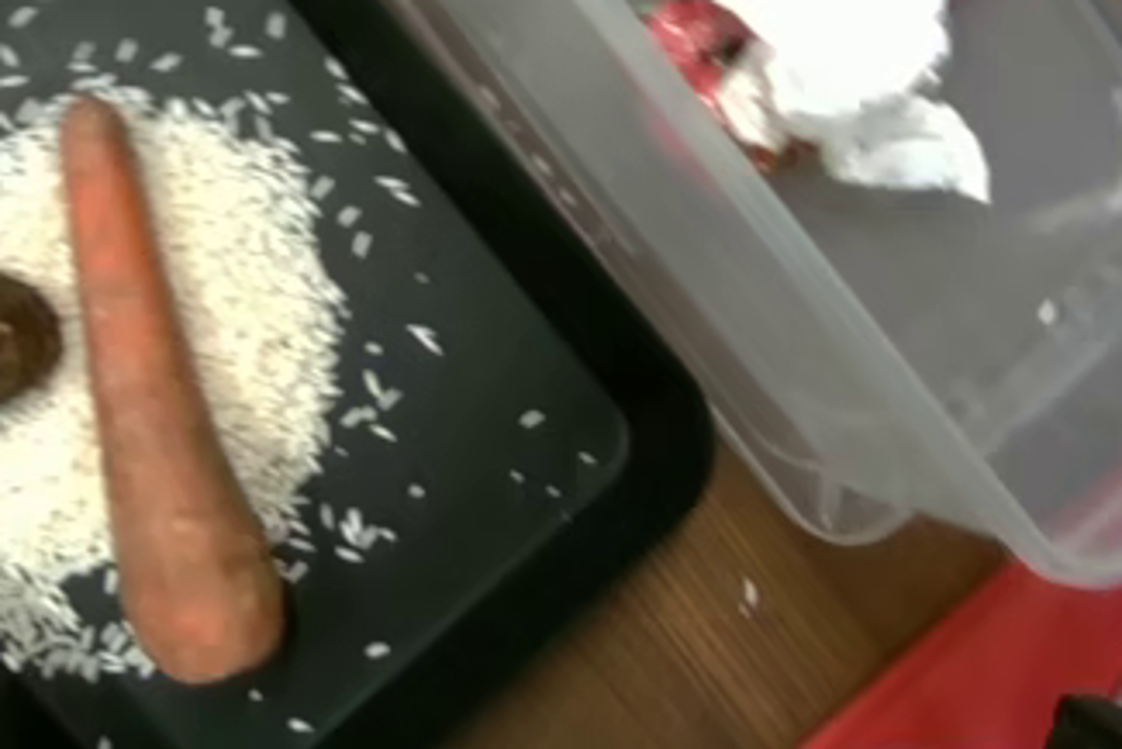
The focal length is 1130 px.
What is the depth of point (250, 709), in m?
0.29
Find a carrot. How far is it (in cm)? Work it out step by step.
Location: (205, 595)
Opposite edges: (65, 192), (230, 675)
Size in the image = sqrt((230 - 65)**2 + (675 - 192)**2) = 510 px
Real size ~ 12.2 cm
Distance = focal length * real size / size in the image = 1130 * 12.2 / 510 = 27.0 cm
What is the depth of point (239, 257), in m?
0.29
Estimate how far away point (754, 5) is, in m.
0.29
